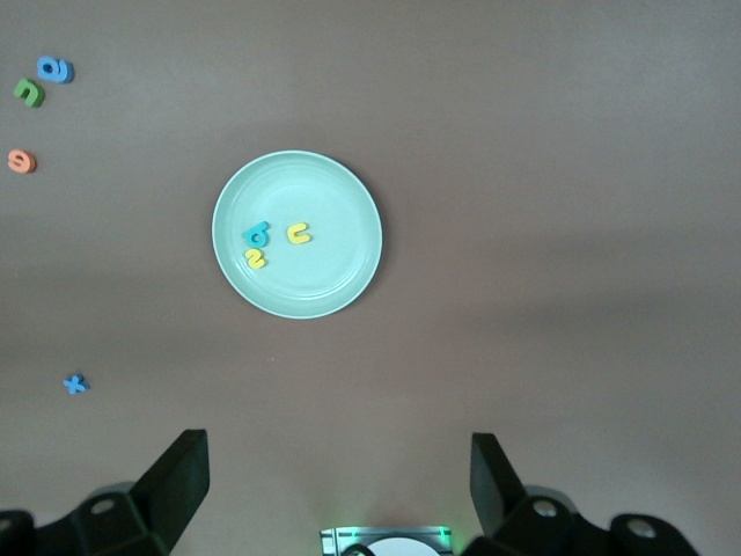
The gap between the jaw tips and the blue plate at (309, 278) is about 40 cm.
